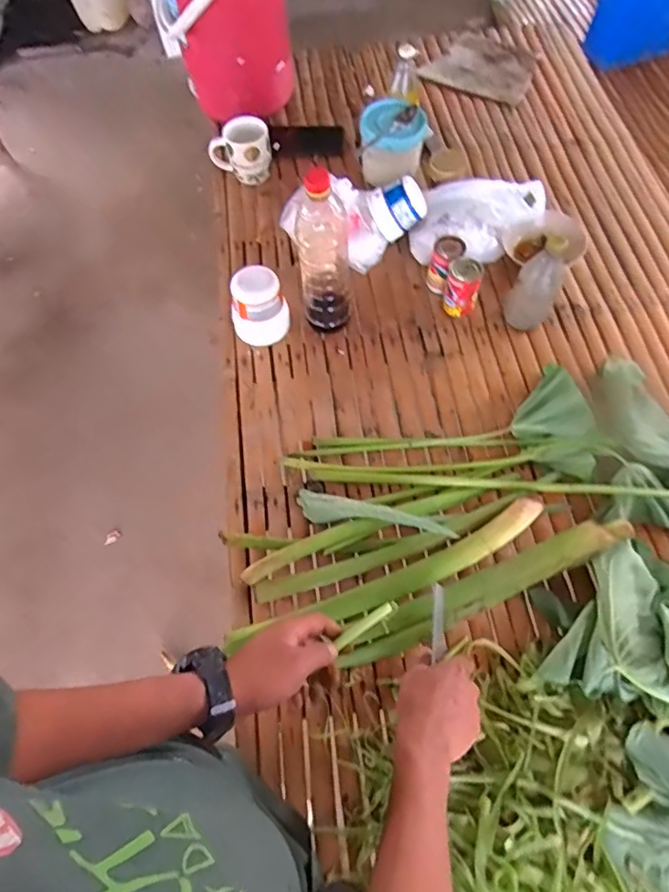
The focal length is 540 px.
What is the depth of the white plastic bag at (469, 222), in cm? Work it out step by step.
Endpoints: (425, 214), (545, 212)
Physical span ≈ 21.1 cm
Span in pixels = √((545 - 425)² + (214 - 212)²) = 120 px
Depth = focal length × physical span / span in pixels = 540 × 21.1 / 120 = 95.0 cm
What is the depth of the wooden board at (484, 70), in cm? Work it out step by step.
Endpoints: (420, 65), (523, 99)
Physical span ≈ 24.6 cm
Span in pixels = √((523 - 420)² + (99 - 65)²) = 108 px
Depth = focal length × physical span / span in pixels = 540 × 24.6 / 108 = 123.0 cm
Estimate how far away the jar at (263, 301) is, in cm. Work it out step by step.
Endpoints: (259, 265), (259, 347)
Physical span ≈ 13.6 cm
Span in pixels = 347 - 265 = 82 px
Depth = focal length × physical span / span in pixels = 540 × 13.6 / 82 = 89.6 cm
